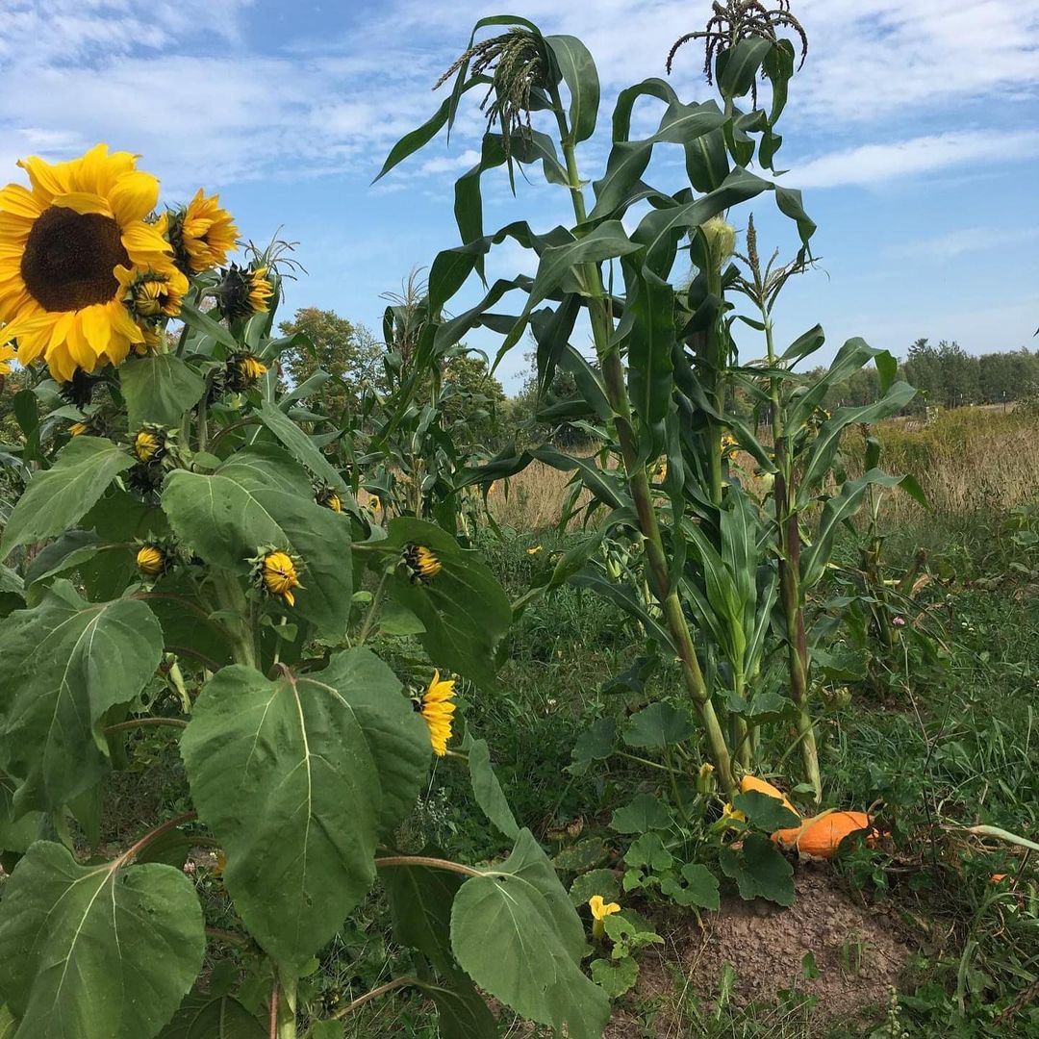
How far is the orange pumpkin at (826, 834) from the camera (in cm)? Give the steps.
Edge pixels: (785, 847), (866, 813)
Real span: about 24.4 cm
Apparent span = sqrt((866 - 785)^2 + (847 - 813)^2) = 88 px
Focal length: about 900 px
Distance from the camera = focal length * real span / apparent span = 900 * 24.4 / 88 = 249.5 cm
